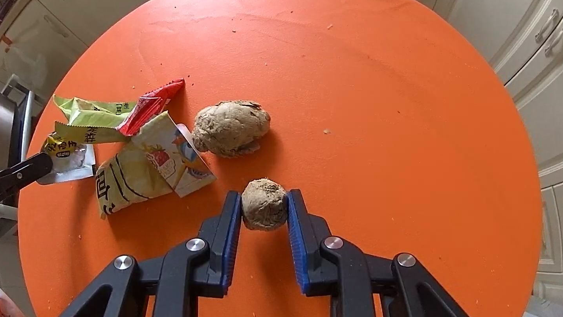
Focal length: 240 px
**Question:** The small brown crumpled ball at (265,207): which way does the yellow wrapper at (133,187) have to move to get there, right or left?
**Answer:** Right

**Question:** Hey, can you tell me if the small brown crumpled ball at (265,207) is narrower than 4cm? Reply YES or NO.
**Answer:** YES

